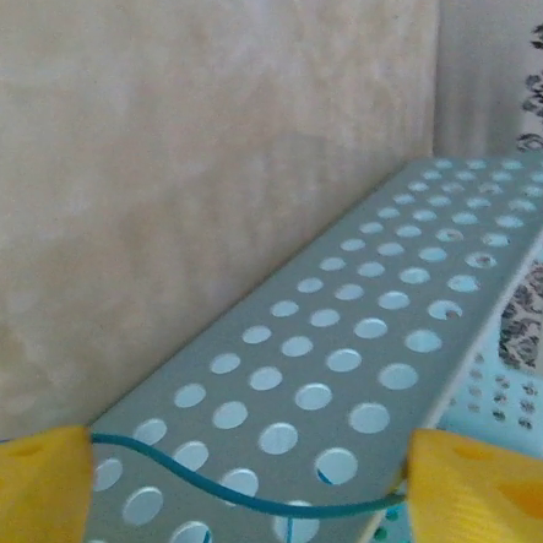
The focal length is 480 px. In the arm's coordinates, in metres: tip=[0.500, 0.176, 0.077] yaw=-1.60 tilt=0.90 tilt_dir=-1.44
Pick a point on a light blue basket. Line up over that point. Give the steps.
Light blue basket: pixel (373, 357)
Going straight down, the gripper lands at: (73, 356)
Offset right in the picture ≈ 0.048 m
Offset up in the picture ≈ 0.002 m
Picture right, in the arm's axes = (cos(yaw), sin(yaw)) = (cos(-1.60), sin(-1.60)) = (-0.029, -1.000)
Picture up, in the arm's axes = (-sin(yaw), cos(yaw)) = (1.000, -0.029)
Move = offset right * picture right + offset up * picture up = 0.048 * (-0.029, -1.000) + 0.002 * (1.000, -0.029) = (0.001, -0.048) m
Goal = tip + move = (0.500, 0.176) + (0.001, -0.048) = (0.501, 0.128) m
Distance to move = sqrt(0.001^2 + (-0.048)^2) = 0.048 m
Already lined up (within 0.02 m)? 0.048 >= 0.02, so no
